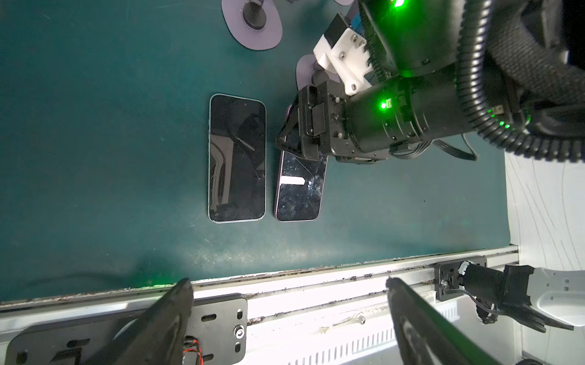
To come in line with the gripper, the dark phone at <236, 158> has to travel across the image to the right.
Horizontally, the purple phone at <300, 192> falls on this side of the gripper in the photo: right
